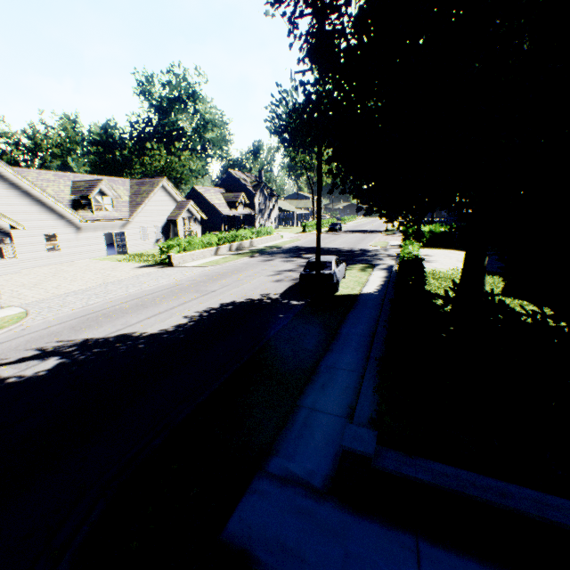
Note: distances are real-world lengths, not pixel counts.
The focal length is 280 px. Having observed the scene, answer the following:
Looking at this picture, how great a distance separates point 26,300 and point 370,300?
16615 millimetres

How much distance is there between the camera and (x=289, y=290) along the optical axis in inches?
595

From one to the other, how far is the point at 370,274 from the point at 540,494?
15182 mm

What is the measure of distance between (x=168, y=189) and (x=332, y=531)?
36158 millimetres

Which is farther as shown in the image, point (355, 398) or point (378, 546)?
point (355, 398)

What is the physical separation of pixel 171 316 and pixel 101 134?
8405cm

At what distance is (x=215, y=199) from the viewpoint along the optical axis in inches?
1810

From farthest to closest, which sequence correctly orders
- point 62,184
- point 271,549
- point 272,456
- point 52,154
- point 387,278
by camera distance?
point 52,154 → point 62,184 → point 387,278 → point 272,456 → point 271,549

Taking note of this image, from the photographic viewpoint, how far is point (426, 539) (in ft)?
11.9

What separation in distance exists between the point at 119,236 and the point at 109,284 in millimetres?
13431

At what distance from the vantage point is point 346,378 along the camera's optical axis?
23.3 feet

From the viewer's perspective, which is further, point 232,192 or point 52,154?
point 52,154

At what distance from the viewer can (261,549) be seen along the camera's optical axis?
3543 millimetres

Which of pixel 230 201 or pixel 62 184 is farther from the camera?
pixel 230 201

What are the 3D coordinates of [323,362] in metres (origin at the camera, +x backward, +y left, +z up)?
(-7.81, -1.06, -2.14)

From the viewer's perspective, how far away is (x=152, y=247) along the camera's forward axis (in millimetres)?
32188

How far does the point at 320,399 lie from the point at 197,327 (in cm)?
589

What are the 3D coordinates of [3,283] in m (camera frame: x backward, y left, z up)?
(-17.31, 17.12, 0.08)

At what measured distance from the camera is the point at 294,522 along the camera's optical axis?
3.84 m

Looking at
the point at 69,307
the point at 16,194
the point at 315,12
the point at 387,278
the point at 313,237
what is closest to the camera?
the point at 315,12

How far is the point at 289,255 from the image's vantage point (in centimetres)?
2675

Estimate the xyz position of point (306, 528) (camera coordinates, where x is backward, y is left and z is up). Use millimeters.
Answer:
(-3766, -288, -3218)

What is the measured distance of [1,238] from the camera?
19.2 metres
